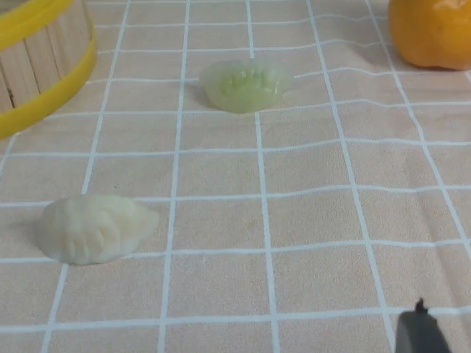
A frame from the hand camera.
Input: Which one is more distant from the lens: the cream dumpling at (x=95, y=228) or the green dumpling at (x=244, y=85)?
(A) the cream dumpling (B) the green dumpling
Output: (B) the green dumpling
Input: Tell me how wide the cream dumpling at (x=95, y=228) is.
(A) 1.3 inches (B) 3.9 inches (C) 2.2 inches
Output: (A) 1.3 inches
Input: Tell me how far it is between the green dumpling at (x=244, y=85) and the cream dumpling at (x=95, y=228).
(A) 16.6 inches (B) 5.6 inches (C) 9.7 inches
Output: (B) 5.6 inches
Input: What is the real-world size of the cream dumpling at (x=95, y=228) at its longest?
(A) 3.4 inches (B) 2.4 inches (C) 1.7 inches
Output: (B) 2.4 inches
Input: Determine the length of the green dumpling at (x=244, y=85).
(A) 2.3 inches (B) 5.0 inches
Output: (A) 2.3 inches
